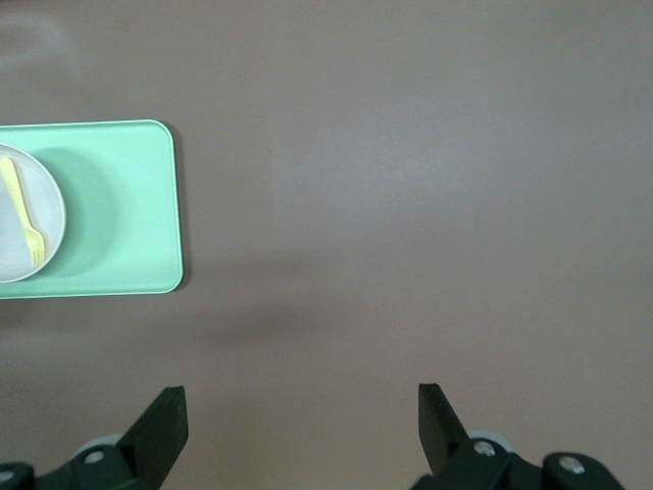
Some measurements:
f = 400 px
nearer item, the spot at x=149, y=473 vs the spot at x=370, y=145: the spot at x=149, y=473
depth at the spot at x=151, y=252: 62 centimeters
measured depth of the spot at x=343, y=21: 58 centimeters
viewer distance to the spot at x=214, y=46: 59 centimeters
